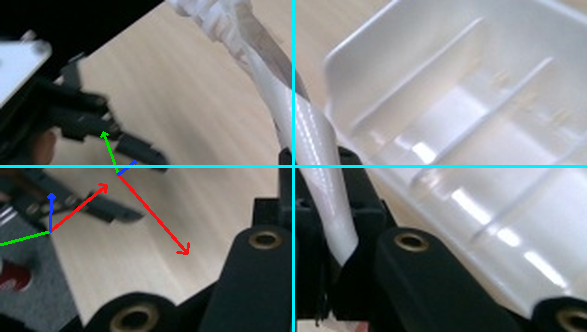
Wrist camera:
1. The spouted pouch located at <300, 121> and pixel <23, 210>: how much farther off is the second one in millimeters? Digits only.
163
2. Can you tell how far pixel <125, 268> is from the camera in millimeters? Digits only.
340
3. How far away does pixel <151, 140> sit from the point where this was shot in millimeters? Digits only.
389
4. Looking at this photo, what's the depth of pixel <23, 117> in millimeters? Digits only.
256
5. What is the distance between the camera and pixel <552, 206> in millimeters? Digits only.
285
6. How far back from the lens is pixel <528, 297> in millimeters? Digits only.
267
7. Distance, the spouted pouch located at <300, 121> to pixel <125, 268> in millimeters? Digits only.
307
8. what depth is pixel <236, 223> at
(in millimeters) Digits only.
333
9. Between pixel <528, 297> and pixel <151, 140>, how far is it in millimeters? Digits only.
332
